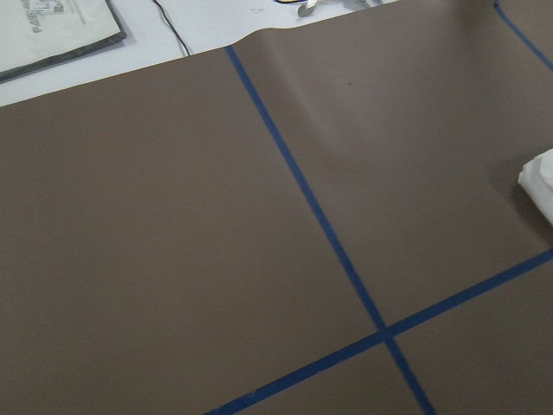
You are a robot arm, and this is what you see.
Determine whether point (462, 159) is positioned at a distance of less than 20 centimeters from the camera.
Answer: no
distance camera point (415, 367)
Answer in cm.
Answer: approx. 36.1 centimeters
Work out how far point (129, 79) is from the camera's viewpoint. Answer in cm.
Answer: approx. 49.3 centimeters
